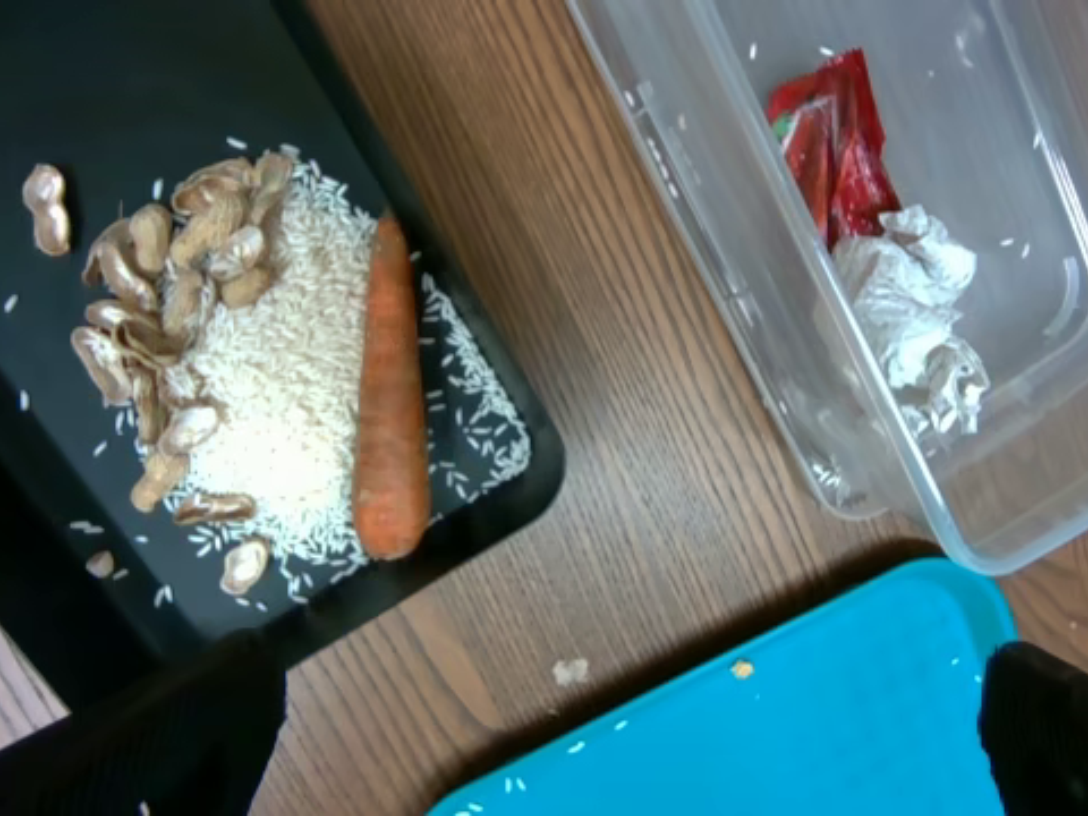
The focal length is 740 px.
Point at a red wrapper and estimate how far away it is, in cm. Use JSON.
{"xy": [821, 105], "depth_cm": 29.0}
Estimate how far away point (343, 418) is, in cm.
27.7
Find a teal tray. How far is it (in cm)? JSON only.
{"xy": [842, 735], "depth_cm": 35.5}
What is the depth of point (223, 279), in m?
0.262
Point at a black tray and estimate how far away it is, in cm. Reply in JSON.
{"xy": [105, 89], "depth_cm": 25.4}
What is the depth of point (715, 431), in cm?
32.4
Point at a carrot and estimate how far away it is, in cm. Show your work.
Position in the image: (393, 483)
Edges: (391, 218), (391, 558)
Size in pixels = 558 - 218 = 340 px
Real size: about 12.5 cm
Distance = focal length * real size / size in pixels = 740 * 12.5 / 340 = 27.2 cm
